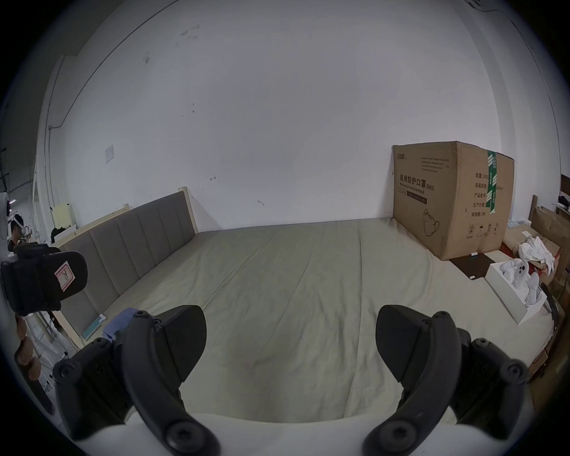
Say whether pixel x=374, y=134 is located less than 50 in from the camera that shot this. yes
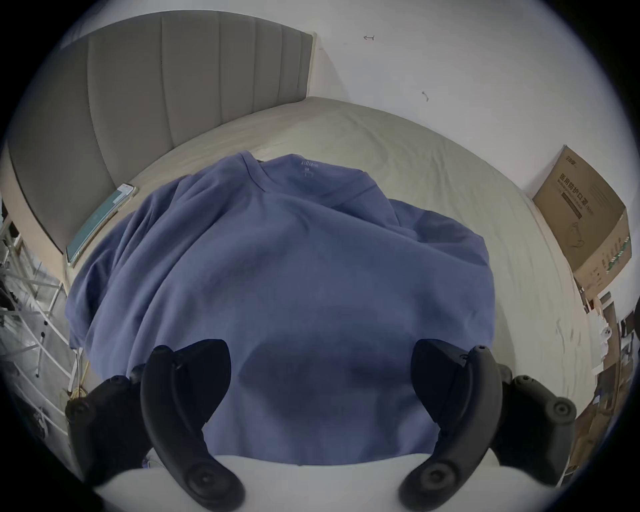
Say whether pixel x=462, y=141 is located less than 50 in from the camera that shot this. yes
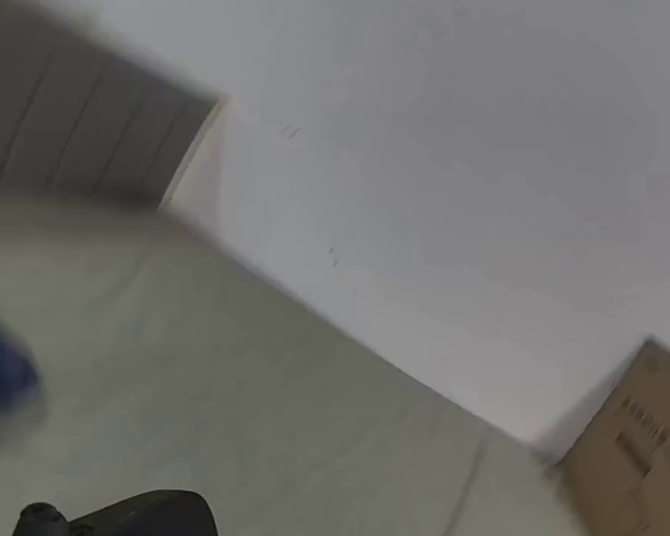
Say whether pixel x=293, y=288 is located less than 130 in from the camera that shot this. yes
